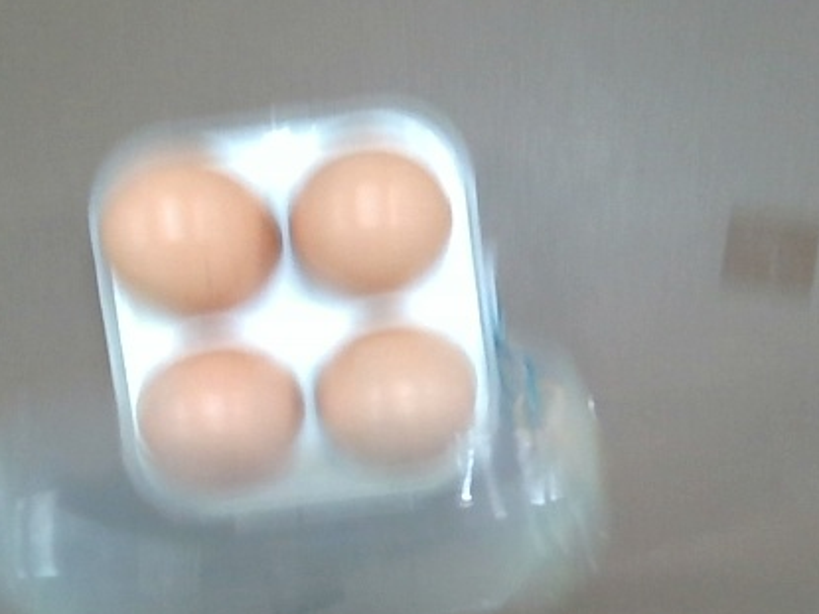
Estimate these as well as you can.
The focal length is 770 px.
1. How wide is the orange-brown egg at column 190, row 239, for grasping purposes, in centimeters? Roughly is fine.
5 centimetres.
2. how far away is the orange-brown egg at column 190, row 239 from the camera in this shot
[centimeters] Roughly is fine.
19 centimetres.
